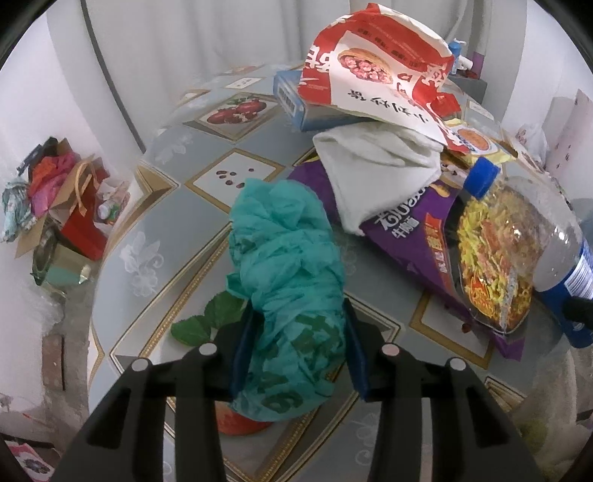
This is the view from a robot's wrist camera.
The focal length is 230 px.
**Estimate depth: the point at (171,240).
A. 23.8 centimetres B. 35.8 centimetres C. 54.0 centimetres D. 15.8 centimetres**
D.

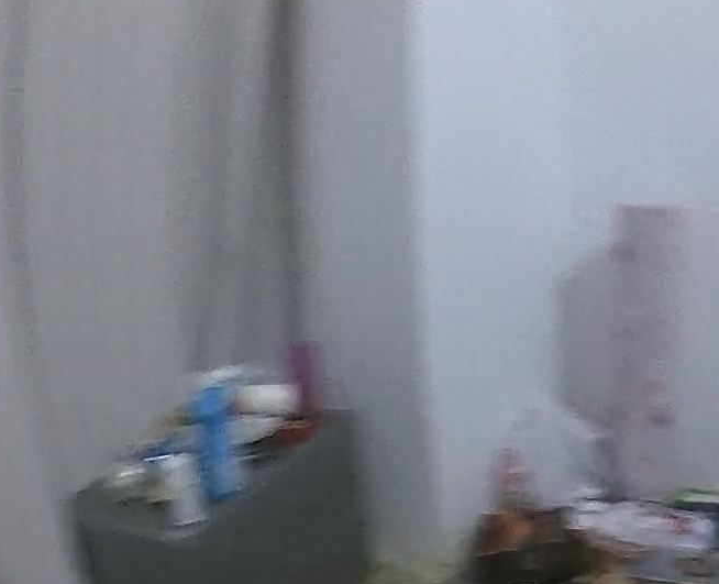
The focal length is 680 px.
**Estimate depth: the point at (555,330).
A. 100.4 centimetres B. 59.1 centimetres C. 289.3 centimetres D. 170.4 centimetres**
D.

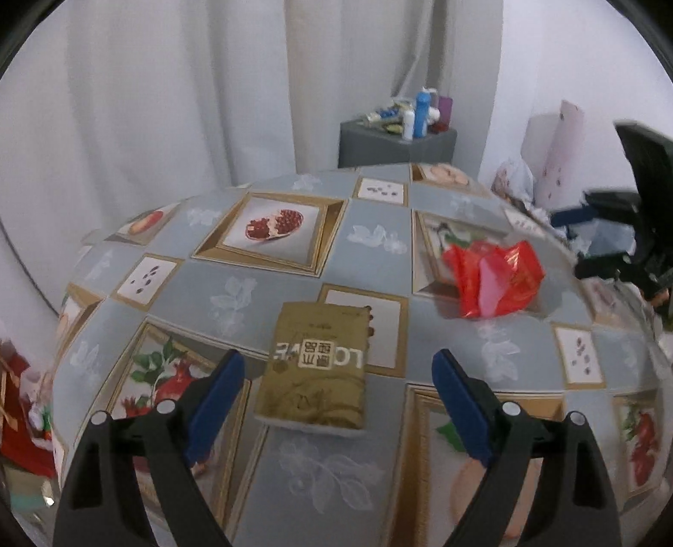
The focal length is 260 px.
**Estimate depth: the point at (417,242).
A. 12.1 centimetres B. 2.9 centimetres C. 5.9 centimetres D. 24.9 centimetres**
D.

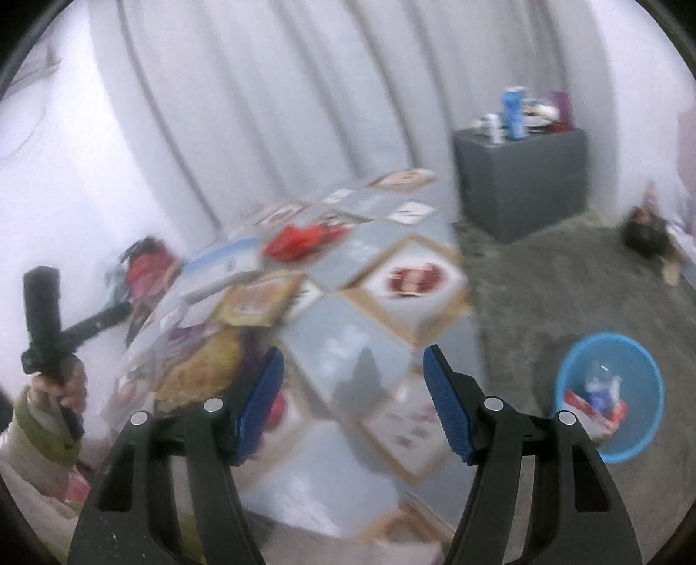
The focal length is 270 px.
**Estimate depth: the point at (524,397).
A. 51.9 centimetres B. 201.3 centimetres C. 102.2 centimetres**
A.

